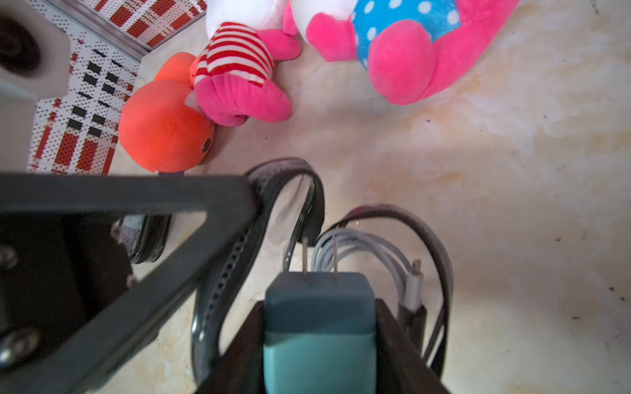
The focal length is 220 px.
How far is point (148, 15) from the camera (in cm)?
52.4
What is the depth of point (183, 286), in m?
0.066
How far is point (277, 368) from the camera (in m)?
0.075
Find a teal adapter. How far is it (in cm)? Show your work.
Position in the image: (319, 341)
Endpoints: (264, 332), (375, 332)
Size in pixels = 375 − 264 = 111 px
Actual size ≈ 3.9 cm
Distance = focal length × actual size / size in pixels = 220 × 3.9 / 111 = 7.7 cm
